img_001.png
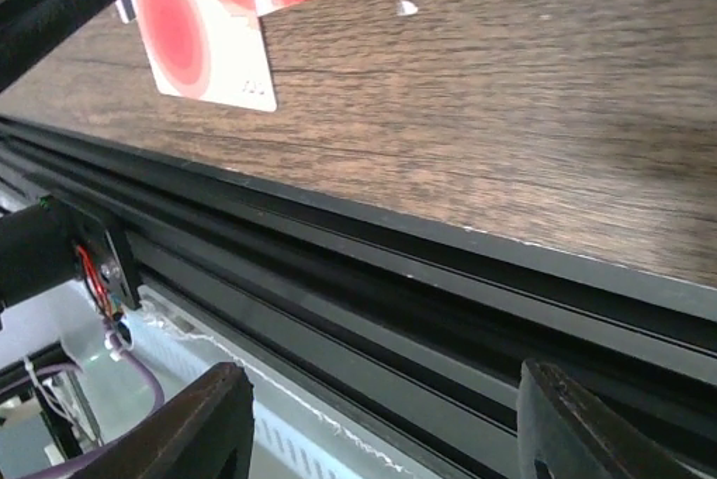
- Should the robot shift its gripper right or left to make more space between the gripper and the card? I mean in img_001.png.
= right
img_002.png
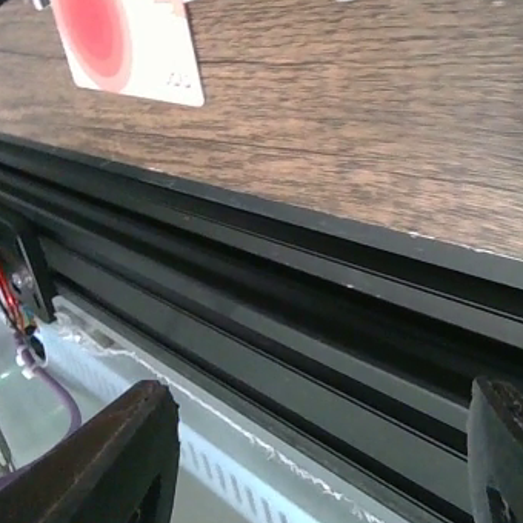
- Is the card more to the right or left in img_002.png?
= left
